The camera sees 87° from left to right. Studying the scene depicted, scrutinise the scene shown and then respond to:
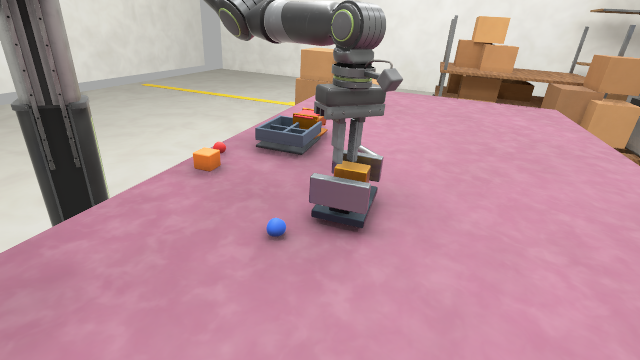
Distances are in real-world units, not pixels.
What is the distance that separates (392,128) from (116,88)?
18.939 feet

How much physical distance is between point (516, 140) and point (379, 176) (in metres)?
0.711

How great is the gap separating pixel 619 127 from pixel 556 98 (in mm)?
639

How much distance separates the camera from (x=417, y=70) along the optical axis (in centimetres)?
699.7

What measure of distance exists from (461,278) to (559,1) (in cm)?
744.6

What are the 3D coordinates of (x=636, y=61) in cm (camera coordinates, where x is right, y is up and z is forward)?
(315.4, 118.1, 336.4)

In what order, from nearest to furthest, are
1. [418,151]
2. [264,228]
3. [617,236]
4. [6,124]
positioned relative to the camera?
[264,228] → [617,236] → [418,151] → [6,124]

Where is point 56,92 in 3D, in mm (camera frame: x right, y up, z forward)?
(-694, 231, 889)

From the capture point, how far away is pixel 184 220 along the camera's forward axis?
550mm

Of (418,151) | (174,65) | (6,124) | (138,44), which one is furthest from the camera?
(174,65)

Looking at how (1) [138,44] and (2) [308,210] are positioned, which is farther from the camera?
(1) [138,44]

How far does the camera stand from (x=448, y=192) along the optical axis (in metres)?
0.707

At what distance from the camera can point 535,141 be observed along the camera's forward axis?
1.098 meters

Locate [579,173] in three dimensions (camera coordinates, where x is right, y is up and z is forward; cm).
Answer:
(65.8, 1.6, 85.6)

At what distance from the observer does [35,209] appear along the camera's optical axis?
6.887 feet

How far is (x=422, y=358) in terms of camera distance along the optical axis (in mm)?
345

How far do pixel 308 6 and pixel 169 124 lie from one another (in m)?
3.769

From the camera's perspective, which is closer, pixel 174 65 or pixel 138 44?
pixel 138 44

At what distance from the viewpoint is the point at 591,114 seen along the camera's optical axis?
349.0 cm

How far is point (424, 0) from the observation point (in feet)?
21.277

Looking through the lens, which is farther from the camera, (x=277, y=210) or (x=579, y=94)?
(x=579, y=94)

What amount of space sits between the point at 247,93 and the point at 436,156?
529.9 centimetres

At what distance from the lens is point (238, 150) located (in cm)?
85.7
